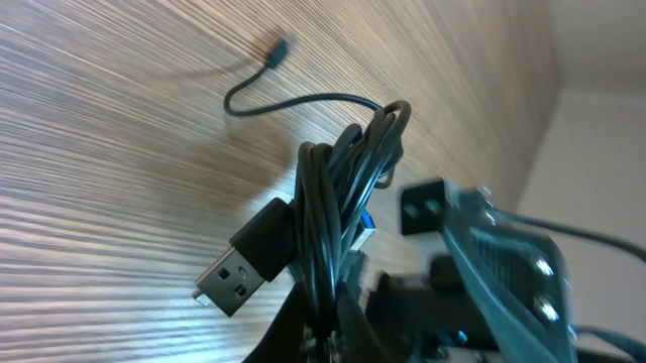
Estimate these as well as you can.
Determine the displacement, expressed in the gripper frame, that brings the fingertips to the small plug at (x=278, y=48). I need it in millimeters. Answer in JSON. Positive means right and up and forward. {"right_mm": -32, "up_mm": 55, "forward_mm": 181}
